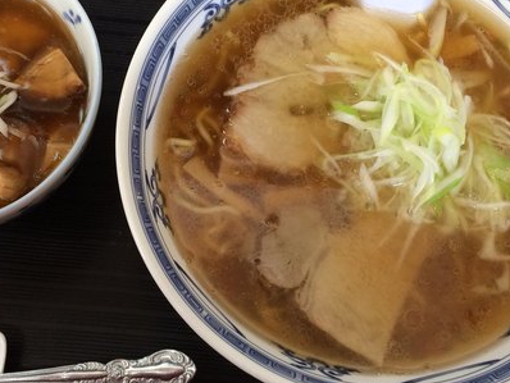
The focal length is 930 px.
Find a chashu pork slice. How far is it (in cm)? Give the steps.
Location: (283, 100)
Endpoints: (271, 169), (300, 16)
Size in the image = √((300 - 271)² + (169 - 16)²) = 156 px
True size ≈ 7.5 cm
Depth = focal length · true size / size in the image = 930 · 7.5 / 156 = 44.7 cm
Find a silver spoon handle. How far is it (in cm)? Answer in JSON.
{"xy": [94, 373], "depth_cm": 40.1}
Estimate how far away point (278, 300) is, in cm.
40.9
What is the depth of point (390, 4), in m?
0.463
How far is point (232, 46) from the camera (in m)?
0.451
